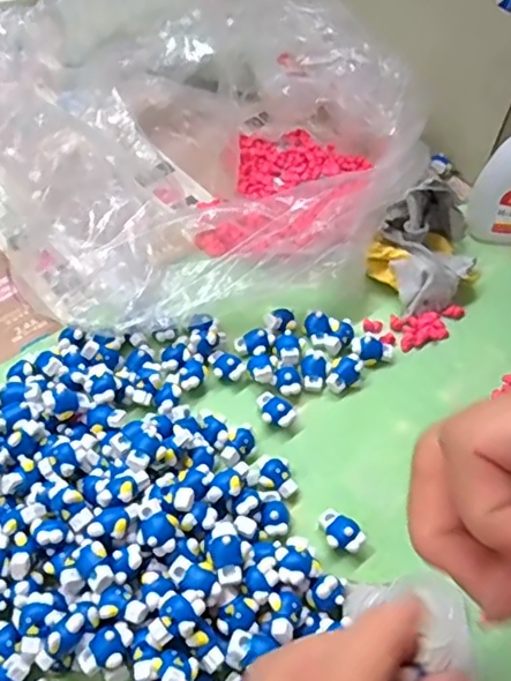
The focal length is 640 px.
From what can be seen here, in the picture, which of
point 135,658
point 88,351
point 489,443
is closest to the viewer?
point 489,443

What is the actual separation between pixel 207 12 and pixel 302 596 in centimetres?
36.3

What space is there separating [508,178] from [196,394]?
216 mm

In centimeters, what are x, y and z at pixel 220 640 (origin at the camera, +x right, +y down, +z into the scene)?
(-1.4, 11.8, 24.8)

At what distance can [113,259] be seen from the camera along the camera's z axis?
33.5 centimetres

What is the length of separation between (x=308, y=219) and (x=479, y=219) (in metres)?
0.124

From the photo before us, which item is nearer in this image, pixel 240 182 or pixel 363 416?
pixel 363 416

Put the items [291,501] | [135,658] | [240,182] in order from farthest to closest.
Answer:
[240,182]
[291,501]
[135,658]

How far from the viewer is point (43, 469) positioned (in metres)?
0.283

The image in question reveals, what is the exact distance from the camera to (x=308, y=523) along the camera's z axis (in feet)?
0.956

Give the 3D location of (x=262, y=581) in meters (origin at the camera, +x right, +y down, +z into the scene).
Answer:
(0.003, 0.096, 0.252)

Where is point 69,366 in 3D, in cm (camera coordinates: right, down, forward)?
(-9.5, 1.3, 32.2)

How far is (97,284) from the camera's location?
0.329 m

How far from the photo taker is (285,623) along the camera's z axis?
244 millimetres

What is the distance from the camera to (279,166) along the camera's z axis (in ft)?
1.453

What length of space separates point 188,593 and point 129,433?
8.3 centimetres

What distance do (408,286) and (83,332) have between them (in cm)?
18.0

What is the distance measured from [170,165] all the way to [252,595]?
0.302 metres

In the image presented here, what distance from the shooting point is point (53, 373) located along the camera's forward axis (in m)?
0.320

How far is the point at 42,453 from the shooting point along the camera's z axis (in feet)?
0.950

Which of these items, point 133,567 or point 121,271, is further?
point 121,271

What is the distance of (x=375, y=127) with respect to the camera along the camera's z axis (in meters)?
0.421

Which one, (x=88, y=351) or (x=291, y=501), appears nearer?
(x=291, y=501)
